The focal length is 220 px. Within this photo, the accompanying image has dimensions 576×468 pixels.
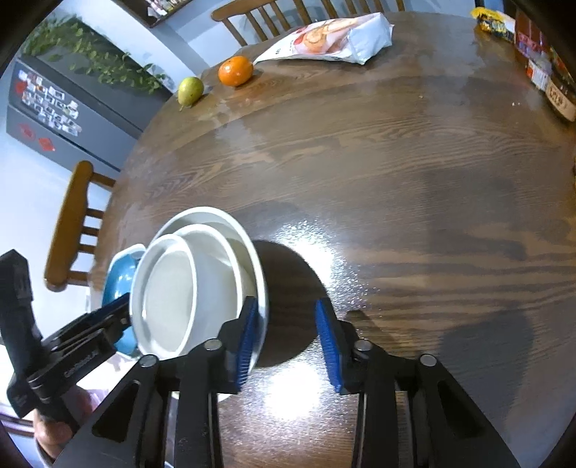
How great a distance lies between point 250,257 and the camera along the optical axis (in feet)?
0.396

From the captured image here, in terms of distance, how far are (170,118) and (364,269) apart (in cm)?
52.2

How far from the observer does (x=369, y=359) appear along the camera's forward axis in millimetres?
69

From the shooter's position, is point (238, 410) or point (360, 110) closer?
point (238, 410)

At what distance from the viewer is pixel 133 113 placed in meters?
0.852

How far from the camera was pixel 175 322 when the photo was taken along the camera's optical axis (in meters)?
0.125

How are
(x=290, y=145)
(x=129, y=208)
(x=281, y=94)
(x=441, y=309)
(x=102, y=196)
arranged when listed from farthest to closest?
(x=102, y=196) → (x=129, y=208) → (x=281, y=94) → (x=290, y=145) → (x=441, y=309)

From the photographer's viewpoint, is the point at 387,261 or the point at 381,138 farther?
the point at 381,138

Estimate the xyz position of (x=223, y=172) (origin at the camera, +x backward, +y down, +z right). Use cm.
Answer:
(-23.9, -8.6, -7.2)

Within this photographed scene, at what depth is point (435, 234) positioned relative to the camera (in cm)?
12.8

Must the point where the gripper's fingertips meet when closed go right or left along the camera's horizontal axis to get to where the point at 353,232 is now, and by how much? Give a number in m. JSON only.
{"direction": "right", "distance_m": 0.048}

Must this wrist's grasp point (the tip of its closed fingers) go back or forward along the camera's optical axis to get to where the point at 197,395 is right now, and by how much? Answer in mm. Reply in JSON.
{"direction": "back", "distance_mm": 78}

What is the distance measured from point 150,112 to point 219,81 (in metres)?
1.008

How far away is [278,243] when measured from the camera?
18.0 centimetres

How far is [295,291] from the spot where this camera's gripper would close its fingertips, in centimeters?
3.4

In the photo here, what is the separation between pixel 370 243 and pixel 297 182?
0.273 ft

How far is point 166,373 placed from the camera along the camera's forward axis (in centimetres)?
6.5

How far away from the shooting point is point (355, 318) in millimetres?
138

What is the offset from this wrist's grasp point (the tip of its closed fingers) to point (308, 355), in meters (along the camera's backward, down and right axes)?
(-0.014, 0.040, 0.015)

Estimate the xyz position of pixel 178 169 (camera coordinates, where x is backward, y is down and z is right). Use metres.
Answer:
(-0.294, -0.118, -0.164)

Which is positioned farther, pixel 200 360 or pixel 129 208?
pixel 129 208

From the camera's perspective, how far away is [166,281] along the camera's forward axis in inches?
5.37

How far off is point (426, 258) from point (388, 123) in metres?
0.128

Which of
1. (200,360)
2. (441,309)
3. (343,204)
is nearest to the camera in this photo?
(200,360)

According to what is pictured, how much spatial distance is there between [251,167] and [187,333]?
17.7 cm

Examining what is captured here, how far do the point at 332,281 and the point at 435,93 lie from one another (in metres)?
0.223

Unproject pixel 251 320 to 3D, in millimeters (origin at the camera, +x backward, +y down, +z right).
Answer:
(-97, 34, -16)
